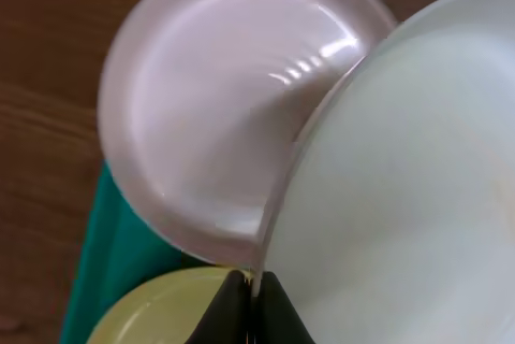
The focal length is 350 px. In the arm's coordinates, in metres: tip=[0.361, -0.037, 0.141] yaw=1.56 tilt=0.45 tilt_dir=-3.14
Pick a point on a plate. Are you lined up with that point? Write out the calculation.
Plate: at (239, 41)
Going straight down, the gripper lands at: (251, 212)
Error right in the image ~ -0.009 m
Error up in the image ~ 0.109 m
Image right, in the arm's axes = (cos(yaw), sin(yaw)) = (cos(1.56), sin(1.56)) = (0.011, 1.000)
Image up, in the arm's axes = (-sin(yaw), cos(yaw)) = (-1.000, 0.011)
Move = error right * image right + error up * image up = -0.009 * (0.011, 1.000) + 0.109 * (-1.000, 0.011) = (-0.109, -0.008) m
Goal = tip + move = (0.361, -0.037) + (-0.109, -0.008) = (0.252, -0.045) m
Distance to move = sqrt((-0.109)**2 + (-0.008)**2) = 0.109 m
Lined up (within 0.02 m)? 0.109 >= 0.02, so no
